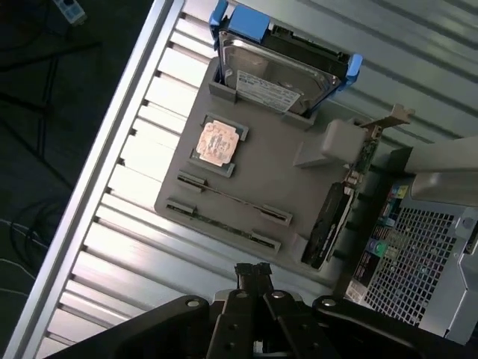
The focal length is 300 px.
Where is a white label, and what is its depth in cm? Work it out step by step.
Location: (251, 87)
Edge pixels: (237, 81), (292, 104)
Size in the image = sqrt((292 - 237)^2 + (104 - 81)^2) = 60 px
Physical size: about 6.1 cm
Distance from the camera = focal length * physical size / size in the image = 300 * 6.1 / 60 = 30.5 cm
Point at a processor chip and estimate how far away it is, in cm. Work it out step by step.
Location: (218, 141)
Edge pixels: (210, 162), (225, 124)
Size in the image = sqrt((225 - 210)^2 + (162 - 124)^2) = 41 px
Physical size: about 4.9 cm
Distance from the camera = focal length * physical size / size in the image = 300 * 4.9 / 41 = 35.9 cm
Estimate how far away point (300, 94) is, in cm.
26.6
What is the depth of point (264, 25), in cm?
21.1
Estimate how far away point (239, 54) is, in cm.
23.6
